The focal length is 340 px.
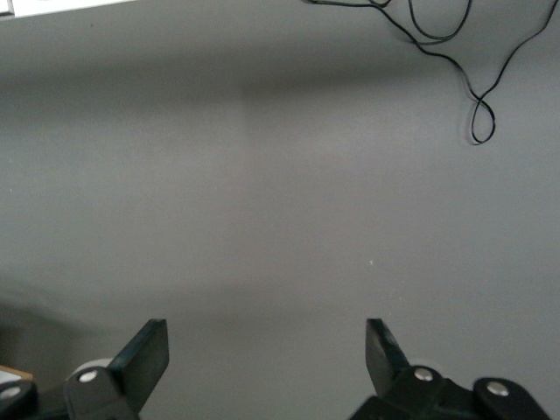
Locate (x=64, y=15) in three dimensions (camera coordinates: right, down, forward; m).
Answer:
(-0.389, -0.350, 0.598)

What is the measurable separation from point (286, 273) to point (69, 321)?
1.433 ft

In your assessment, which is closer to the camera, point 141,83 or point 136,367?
point 136,367

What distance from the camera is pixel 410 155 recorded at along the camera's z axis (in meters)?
0.587

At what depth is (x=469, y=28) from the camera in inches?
22.11

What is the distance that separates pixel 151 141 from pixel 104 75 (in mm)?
144

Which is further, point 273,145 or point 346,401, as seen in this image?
point 346,401

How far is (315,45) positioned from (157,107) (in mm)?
299

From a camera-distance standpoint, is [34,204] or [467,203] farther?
[34,204]

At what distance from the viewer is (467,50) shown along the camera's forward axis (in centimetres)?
56.5

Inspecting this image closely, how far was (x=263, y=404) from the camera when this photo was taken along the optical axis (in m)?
0.649

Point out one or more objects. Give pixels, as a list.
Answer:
- cables [480,99]

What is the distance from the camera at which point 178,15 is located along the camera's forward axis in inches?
23.11

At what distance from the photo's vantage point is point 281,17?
22.76 inches

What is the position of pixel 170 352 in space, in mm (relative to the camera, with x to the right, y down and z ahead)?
(-216, 272, 649)

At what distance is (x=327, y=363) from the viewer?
24.94 inches

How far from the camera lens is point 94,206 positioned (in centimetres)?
62.9

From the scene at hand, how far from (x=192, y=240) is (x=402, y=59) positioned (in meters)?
0.485
